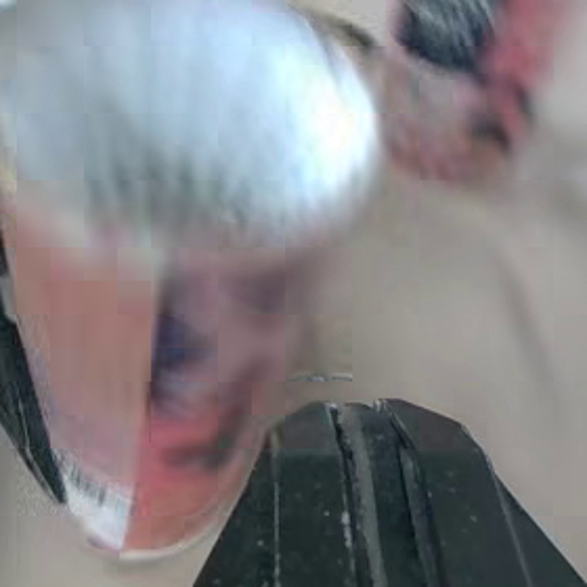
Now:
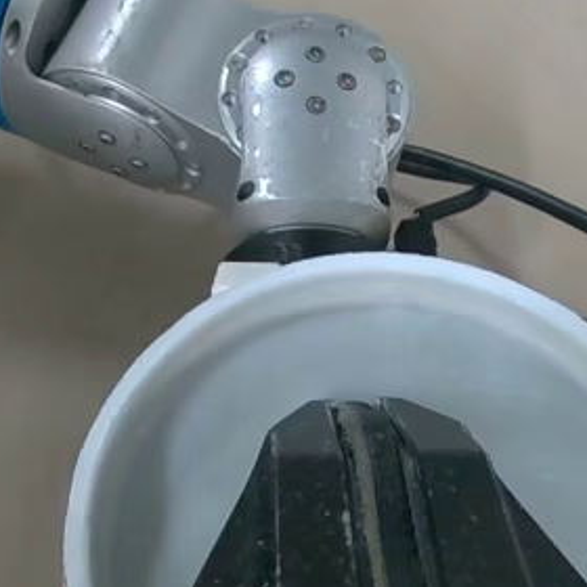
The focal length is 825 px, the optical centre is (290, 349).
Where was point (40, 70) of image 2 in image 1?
moved
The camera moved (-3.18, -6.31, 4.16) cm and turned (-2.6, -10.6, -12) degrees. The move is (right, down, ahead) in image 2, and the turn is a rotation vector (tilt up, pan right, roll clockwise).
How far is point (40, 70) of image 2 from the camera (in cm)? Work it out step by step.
In image 1: it moved, so can't triangulate
Depth by eye ≈ 23.2 cm
